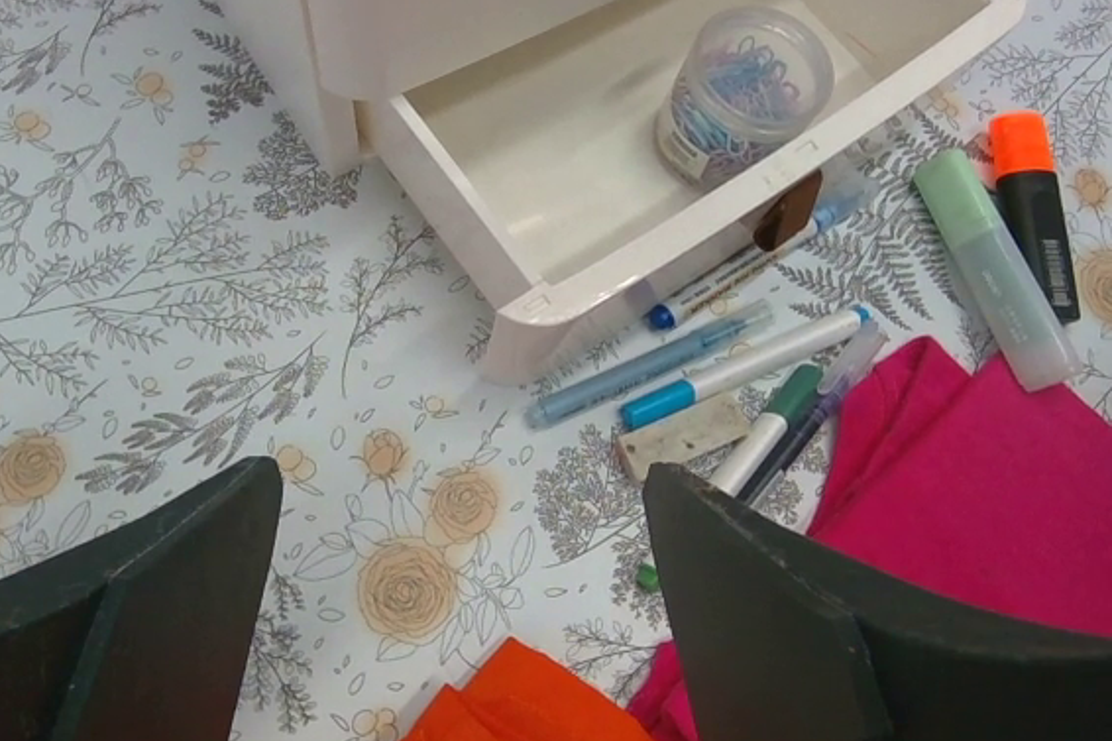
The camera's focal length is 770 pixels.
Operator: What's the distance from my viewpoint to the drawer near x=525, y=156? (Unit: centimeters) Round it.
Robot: around 36cm
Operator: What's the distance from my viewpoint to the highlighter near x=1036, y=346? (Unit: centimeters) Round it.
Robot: around 33cm
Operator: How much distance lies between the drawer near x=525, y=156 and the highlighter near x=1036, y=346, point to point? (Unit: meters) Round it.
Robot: around 0.24m
